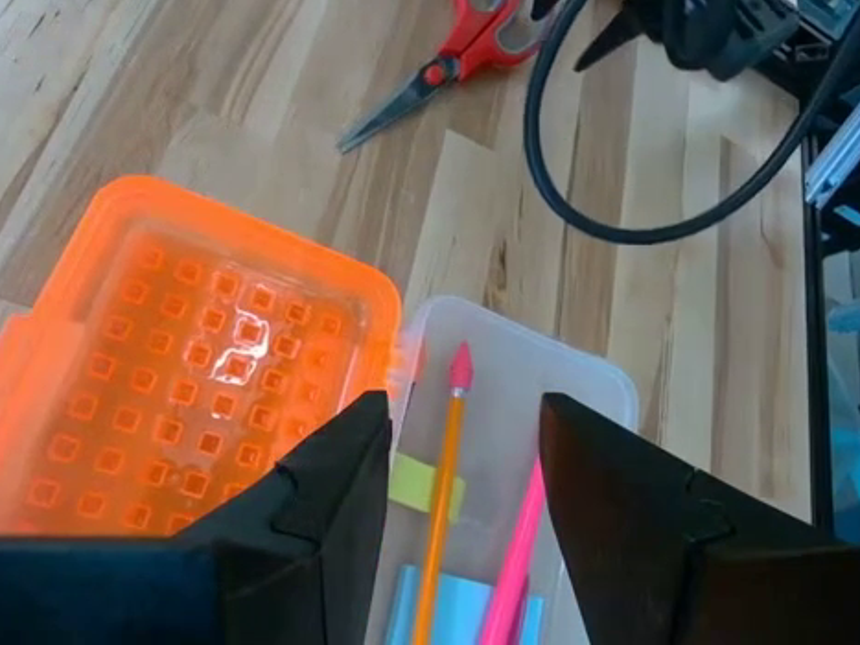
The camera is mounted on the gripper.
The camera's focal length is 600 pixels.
<question>From fingertips to the orange perforated lid at column 205, row 334, what's the distance in mm? Return JSON.</question>
<answer>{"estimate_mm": 187}</answer>
<question>Horizontal and vertical move so the jaws point at the pink pen at column 503, row 607 in mm? Return JSON. Positive means right and down.</question>
<answer>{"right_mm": 27, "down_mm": 160}</answer>
<question>I need to point straight at the small green eraser at column 413, row 476. How much left/right, how much up/down in mm? Return JSON. Count right and down as positive.</question>
<answer>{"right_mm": -14, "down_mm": 107}</answer>
<question>Question for the scene: gripper goes 81 millimetres ahead in its facing direction — is the small green eraser at column 413, row 476 still beyond it? Return JSON.</question>
<answer>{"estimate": true}</answer>
<question>How far does the hand have to reach forward to get level with the pink pen at column 503, row 607 in mm? Return JSON.</question>
<answer>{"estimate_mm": 113}</answer>
<question>distance from fingertips to the pencil at column 463, row 362 in mm? Return JSON.</question>
<answer>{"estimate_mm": 192}</answer>
